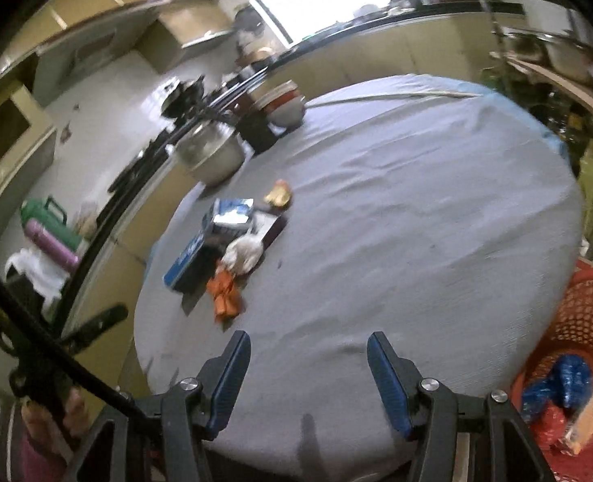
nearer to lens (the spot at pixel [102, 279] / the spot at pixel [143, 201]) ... The spot at pixel [102, 279].
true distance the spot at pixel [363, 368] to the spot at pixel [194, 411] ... 13.9 centimeters.
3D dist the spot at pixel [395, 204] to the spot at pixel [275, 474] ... 29.2 centimeters.
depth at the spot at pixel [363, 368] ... 16.5 centimeters.
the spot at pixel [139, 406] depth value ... 6.1 centimeters.
